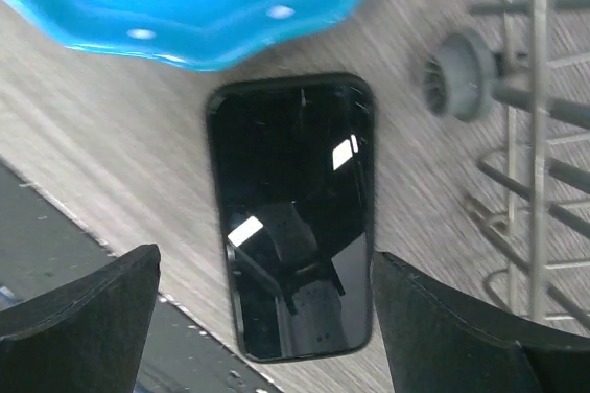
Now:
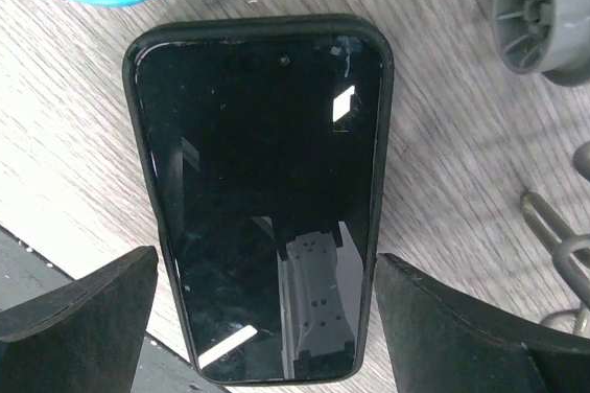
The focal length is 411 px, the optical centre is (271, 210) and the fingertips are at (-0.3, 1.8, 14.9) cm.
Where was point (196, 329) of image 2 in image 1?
[245, 313]
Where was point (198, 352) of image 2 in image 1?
[244, 333]
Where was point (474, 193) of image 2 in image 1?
[439, 190]
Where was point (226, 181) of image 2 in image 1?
[268, 190]
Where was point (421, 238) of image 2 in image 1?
[406, 226]
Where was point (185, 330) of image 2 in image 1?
[235, 318]
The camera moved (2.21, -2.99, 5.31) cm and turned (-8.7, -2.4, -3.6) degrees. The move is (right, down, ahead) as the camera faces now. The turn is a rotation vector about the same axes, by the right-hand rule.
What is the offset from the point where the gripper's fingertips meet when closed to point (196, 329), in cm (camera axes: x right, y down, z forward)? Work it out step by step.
Match in image 1: (245, 313)
Lens distortion: small
Without the rotation = (245, 313) rotated by (8.7, 2.4, 3.6) degrees = (258, 247)
Shift in y = 247 - 329 = -82 px
Pixels from centre = 247 - 210 = 37 px
Depth = (focal length * move down - pixels from centre * move ahead) / shift = (411 * (-2.99) - 37 * 5.31) / (-82) = (-1228.89 - 196.47) / (-82) = -1425.36 / (-82) = 17.4 cm
Right of the camera = (x - centre x) * depth / focal length = (196 - 271) * 17.4 / 411 = -3.2 cm
Down from the camera = (y - centre y) * depth / focal length = (329 - 210) * 17.4 / 411 = 5.0 cm
From the fingertips = (right, down, depth) - fingertips = (-3.2, 5.0, 17.4) - (-0.3, 1.8, 14.9) = (-2.9, 3.2, 2.5) cm
If I closed now, would that point be between the fingertips? no
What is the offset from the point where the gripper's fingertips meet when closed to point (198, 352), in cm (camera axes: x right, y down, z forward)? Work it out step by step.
Match in image 1: (244, 333)
Lens distortion: small
Without the rotation = (244, 333) rotated by (8.7, 2.4, 3.6) degrees = (256, 266)
Shift in y = 266 - 352 = -86 px
Pixels from centre = 266 - 210 = 56 px
Depth = (focal length * move down - pixels from centre * move ahead) / shift = (411 * (-2.99) - 56 * 5.31) / (-86) = (-1228.89 - 297.36) / (-86) = -1526.25 / (-86) = 17.7 cm
Right of the camera = (x - centre x) * depth / focal length = (198 - 271) * 17.7 / 411 = -3.1 cm
Down from the camera = (y - centre y) * depth / focal length = (352 - 210) * 17.7 / 411 = 6.1 cm
From the fingertips = (right, down, depth) - fingertips = (-3.1, 6.1, 17.7) - (-0.3, 1.8, 14.9) = (-2.8, 4.3, 2.8) cm
If I closed now, would that point be between the fingertips? no
